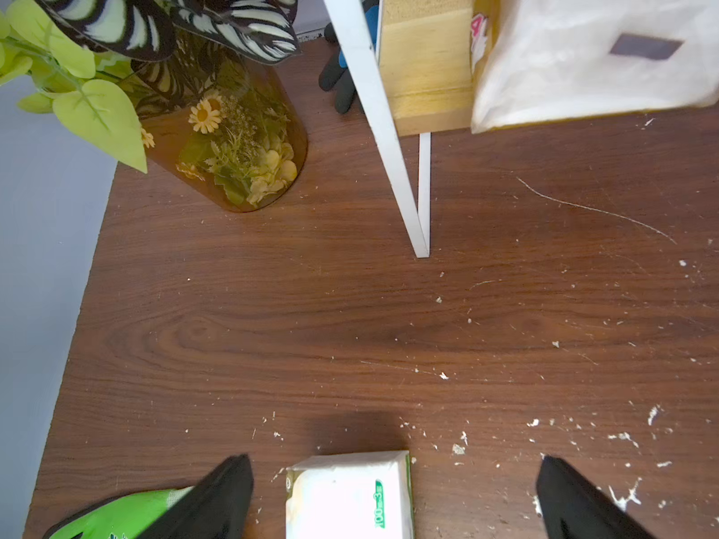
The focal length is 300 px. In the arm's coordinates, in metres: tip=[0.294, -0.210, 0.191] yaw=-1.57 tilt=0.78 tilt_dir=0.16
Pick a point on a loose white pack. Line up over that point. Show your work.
Loose white pack: at (349, 497)
Spot straight below the gripper: (420, 413)
Error right in the picture ~ -0.047 m
Error up in the picture ~ -0.047 m
Picture right, in the arm's axes = (cos(yaw), sin(yaw)) = (cos(-1.57), sin(-1.57)) = (0.001, -1.000)
Picture up, in the arm's axes = (-sin(yaw), cos(yaw)) = (1.000, 0.001)
Move = error right * picture right + error up * picture up = -0.047 * (0.001, -1.000) + (-0.047) * (1.000, 0.001) = (-0.047, 0.047) m
New position = tip + move = (0.294, -0.210) + (-0.047, 0.047) = (0.247, -0.163) m
Distance to move = sqrt((-0.047)**2 + 0.047**2) = 0.066 m
Lined up before the move (within 0.02 m)? 0.066 >= 0.02, so no
